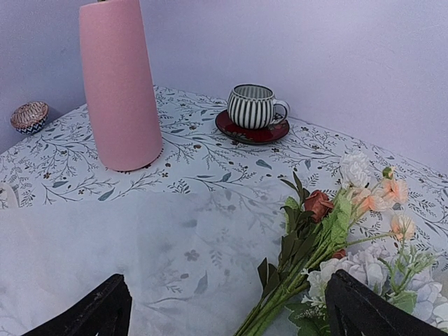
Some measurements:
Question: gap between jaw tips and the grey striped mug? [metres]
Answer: 0.393 m.

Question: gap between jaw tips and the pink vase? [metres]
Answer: 0.299 m.

